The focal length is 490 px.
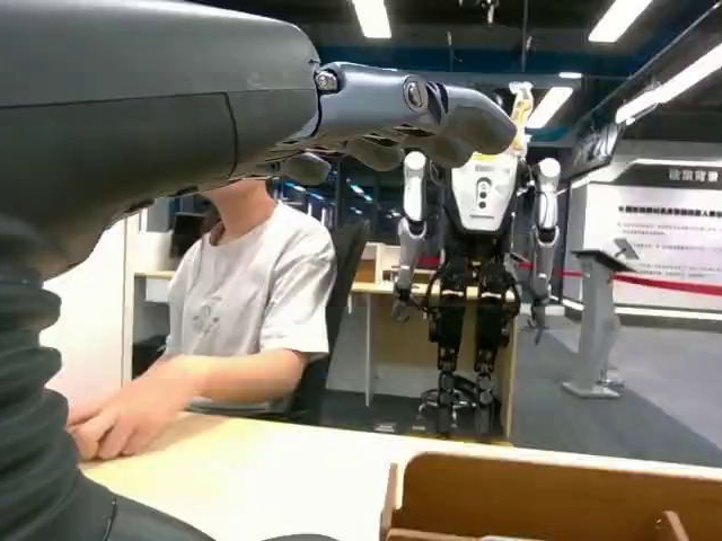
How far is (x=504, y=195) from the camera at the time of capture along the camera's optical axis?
2004 millimetres

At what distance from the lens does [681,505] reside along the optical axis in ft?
0.576

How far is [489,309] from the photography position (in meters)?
2.091

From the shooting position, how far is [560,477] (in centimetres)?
18.0

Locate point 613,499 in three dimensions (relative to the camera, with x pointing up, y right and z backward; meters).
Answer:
(-0.087, 0.095, -0.178)

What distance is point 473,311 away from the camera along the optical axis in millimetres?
2243

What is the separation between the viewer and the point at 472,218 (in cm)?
202.1

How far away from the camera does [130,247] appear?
61.8 centimetres

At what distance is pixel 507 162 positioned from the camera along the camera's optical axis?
2.002 metres

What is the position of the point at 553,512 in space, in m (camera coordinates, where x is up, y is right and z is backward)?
(-0.092, 0.074, -0.182)

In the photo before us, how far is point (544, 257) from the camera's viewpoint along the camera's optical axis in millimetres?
2057
